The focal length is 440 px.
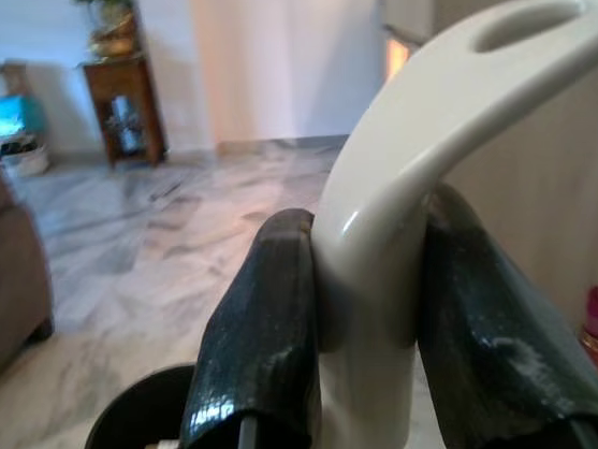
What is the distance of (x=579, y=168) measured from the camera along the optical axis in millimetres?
888

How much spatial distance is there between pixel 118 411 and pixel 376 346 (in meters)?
0.84

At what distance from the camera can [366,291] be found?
0.07 metres

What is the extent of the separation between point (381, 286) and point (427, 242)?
12mm

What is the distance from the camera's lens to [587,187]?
2.964ft

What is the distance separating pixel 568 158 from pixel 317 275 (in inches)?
38.84

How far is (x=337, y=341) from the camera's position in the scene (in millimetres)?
81

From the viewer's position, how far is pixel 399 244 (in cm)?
6.7

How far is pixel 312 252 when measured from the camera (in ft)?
0.24

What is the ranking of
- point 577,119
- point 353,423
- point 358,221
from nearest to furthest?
point 358,221, point 353,423, point 577,119

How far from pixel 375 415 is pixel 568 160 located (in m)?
0.97

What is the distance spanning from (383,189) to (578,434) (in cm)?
5.6

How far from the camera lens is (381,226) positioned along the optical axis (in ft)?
0.21

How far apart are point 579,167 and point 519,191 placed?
0.401ft

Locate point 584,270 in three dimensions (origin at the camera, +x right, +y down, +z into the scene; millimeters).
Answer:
(654, 105, 989)

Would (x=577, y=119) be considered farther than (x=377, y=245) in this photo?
Yes

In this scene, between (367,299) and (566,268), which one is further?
(566,268)

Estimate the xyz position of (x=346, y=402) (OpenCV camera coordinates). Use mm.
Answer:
(10, 37, 92)

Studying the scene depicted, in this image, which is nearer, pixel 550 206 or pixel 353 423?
pixel 353 423

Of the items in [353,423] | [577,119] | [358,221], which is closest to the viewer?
[358,221]

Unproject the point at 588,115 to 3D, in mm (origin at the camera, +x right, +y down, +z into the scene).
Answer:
(568, -214, 846)

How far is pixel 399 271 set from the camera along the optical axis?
0.07 meters

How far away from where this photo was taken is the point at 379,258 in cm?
6.7
